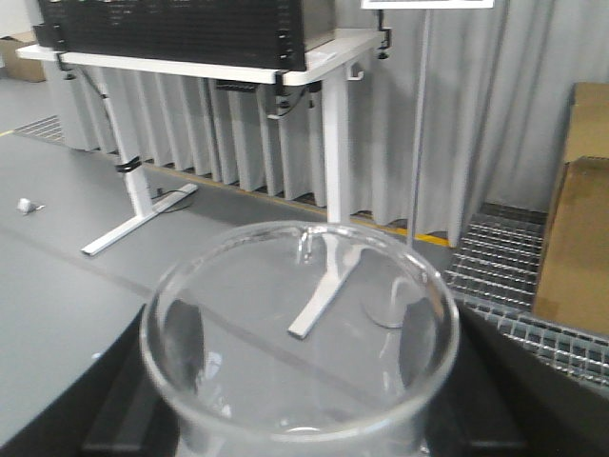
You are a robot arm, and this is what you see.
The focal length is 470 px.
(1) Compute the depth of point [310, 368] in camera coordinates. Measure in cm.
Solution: 12.9 centimetres
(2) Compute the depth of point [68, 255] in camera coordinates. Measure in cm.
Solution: 206.3 centimetres
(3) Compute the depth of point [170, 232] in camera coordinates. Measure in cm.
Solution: 216.4 centimetres
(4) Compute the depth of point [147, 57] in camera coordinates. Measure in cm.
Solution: 140.1 centimetres
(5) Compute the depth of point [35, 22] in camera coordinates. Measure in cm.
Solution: 162.5 centimetres
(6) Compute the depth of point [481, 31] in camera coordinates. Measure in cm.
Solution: 152.9 centimetres
